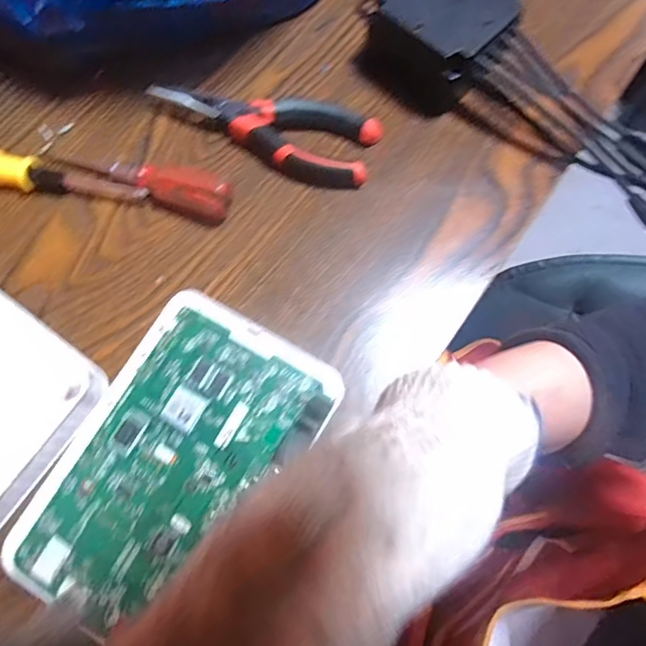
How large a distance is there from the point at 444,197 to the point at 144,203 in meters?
0.201

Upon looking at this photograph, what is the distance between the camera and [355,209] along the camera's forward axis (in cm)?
32.8

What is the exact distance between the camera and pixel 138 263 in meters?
0.315

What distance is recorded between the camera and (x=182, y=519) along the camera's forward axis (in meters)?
0.264

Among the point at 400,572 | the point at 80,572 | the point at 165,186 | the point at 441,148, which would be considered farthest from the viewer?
the point at 441,148

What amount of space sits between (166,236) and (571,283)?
16.10 inches

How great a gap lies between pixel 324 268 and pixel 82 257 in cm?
15.8

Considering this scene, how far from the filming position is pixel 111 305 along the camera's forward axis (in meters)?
0.306

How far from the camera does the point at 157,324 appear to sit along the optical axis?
0.299 m

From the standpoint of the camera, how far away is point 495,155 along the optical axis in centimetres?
34.0

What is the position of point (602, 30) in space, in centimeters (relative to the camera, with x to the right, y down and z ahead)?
(20.9, -22.0, 37.4)

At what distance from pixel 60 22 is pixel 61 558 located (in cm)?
31.4

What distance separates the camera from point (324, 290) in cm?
31.4

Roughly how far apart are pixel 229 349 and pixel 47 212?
0.163 metres

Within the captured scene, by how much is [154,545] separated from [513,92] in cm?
34.5

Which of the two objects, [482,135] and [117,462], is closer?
[117,462]

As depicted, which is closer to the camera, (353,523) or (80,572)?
(353,523)

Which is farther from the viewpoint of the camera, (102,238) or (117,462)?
(102,238)

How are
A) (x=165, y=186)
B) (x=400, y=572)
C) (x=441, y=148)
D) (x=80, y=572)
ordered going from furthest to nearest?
1. (x=441, y=148)
2. (x=165, y=186)
3. (x=80, y=572)
4. (x=400, y=572)

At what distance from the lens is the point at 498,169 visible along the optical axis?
0.337 m

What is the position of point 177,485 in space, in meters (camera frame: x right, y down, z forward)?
(-0.080, 0.088, 0.270)

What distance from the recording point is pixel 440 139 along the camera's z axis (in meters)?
0.342

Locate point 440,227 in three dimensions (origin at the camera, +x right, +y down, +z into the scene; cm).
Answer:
(7.7, -6.2, 32.6)
